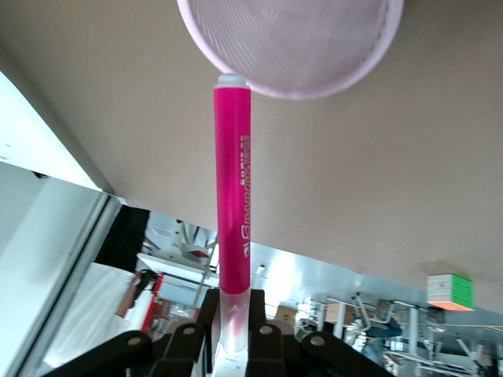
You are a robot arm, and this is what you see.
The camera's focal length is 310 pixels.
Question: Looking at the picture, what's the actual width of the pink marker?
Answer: 1.4cm

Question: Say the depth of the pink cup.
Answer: 16.3cm

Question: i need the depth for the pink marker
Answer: 12.3cm

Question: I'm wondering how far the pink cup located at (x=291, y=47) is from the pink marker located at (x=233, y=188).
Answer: 9.1cm

